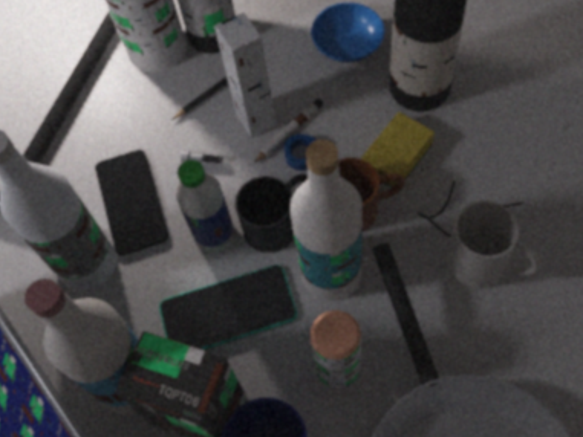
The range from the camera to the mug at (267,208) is 1.049 m.
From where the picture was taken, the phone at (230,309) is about 0.989 m away.
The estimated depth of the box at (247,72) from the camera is 0.973 m.
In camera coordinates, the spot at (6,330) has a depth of 0.825 m.
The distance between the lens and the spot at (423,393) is 0.898 m.
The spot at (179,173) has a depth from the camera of 0.893 m.
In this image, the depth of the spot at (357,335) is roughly 0.833 m.
